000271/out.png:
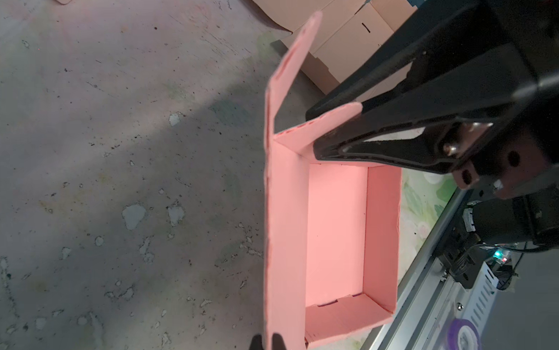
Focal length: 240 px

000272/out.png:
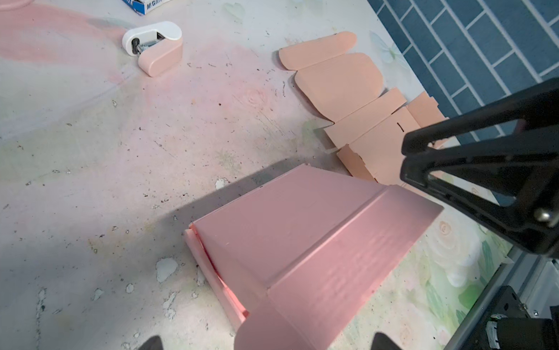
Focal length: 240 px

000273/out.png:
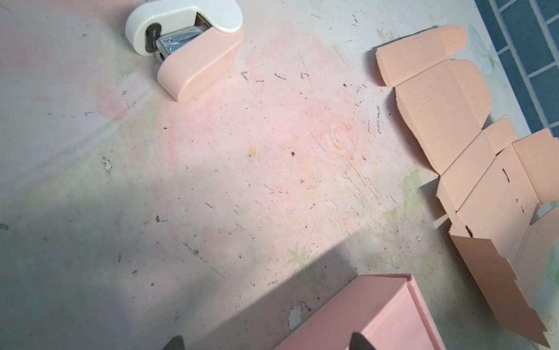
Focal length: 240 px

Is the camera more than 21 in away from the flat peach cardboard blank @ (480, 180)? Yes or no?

no

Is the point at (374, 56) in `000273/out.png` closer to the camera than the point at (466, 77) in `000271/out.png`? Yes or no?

no

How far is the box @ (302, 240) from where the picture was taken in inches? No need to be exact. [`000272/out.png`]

about 6 in

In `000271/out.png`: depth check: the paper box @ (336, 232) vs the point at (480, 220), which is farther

the point at (480, 220)

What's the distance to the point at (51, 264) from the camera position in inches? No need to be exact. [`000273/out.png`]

about 4 in

